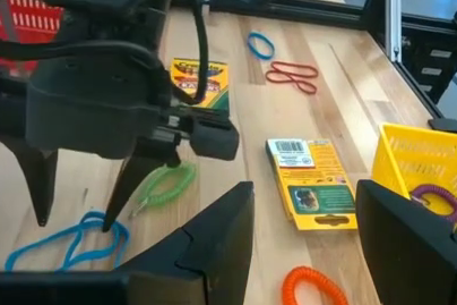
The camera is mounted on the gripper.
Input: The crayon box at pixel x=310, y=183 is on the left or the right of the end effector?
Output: Going by the photo, right.
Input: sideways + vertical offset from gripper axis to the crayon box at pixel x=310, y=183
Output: You'd move 2.1cm right and 10.8cm down.
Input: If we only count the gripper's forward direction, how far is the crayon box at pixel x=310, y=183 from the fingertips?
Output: The crayon box at pixel x=310, y=183: 21.4cm.
